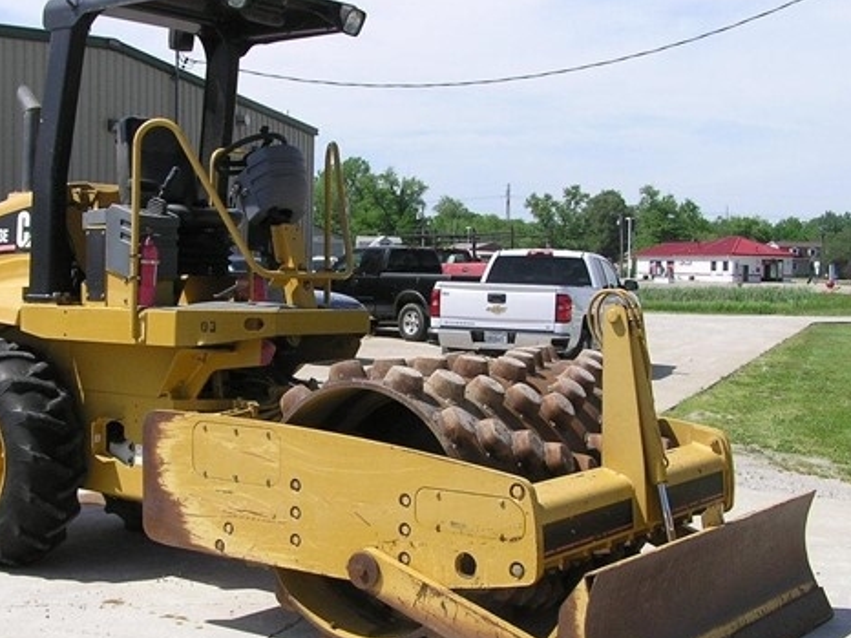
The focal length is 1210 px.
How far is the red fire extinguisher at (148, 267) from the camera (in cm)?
598.4
